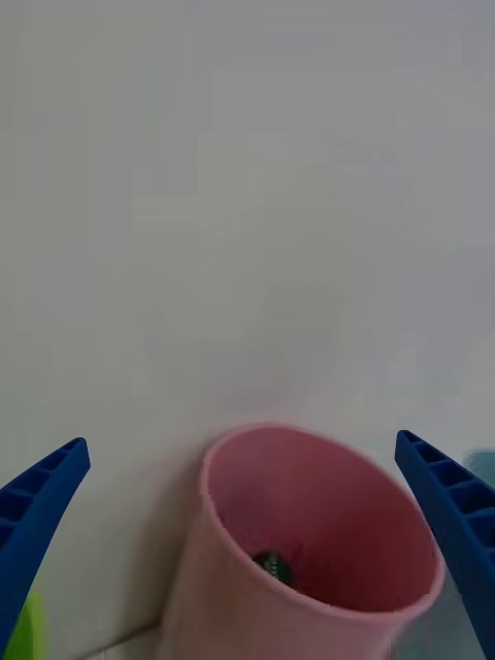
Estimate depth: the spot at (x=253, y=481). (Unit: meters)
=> Roughly 0.343 meters from the viewpoint.
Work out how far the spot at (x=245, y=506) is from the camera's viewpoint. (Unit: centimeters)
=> 35.2 centimeters from the camera.
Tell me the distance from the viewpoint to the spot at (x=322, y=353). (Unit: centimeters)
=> Its depth is about 33.7 centimeters.
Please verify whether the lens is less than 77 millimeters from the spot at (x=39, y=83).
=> no
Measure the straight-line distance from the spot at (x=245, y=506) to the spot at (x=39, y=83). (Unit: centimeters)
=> Roughly 32.8 centimeters in a straight line.
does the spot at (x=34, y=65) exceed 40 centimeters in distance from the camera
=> no
